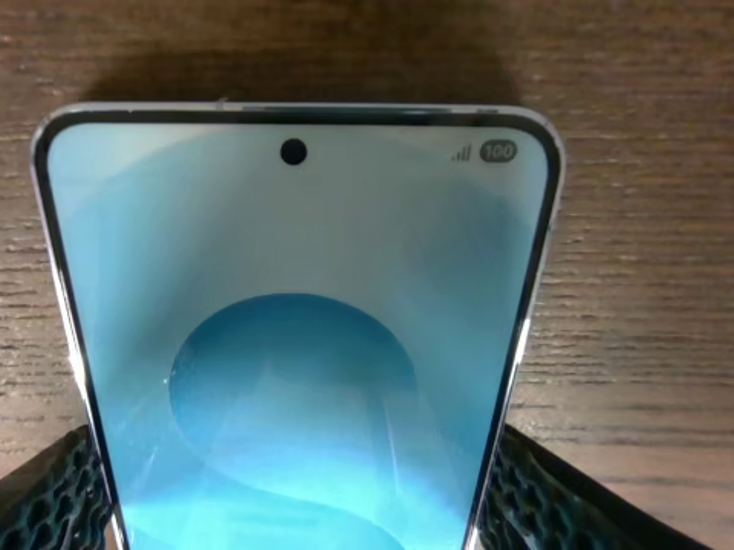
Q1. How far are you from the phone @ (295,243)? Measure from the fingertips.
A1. 0.049 m

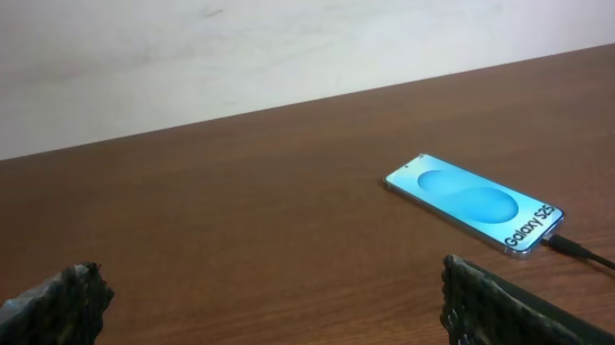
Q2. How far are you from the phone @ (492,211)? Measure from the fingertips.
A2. 0.298 m

